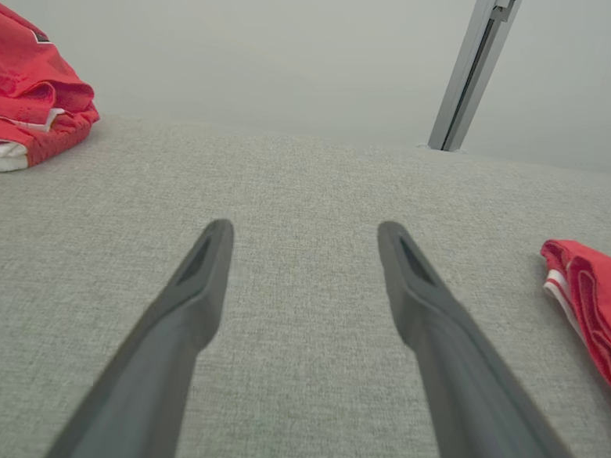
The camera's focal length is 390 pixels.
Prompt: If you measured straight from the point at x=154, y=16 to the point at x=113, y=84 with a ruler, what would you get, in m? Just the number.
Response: 0.147

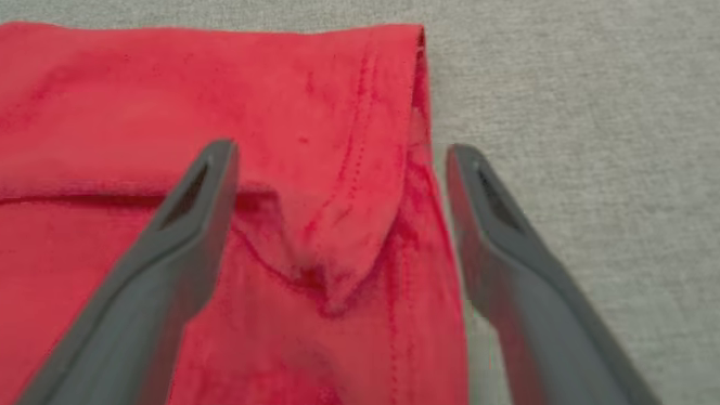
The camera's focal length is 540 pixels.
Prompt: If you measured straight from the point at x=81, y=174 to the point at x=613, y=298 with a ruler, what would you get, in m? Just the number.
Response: 0.146

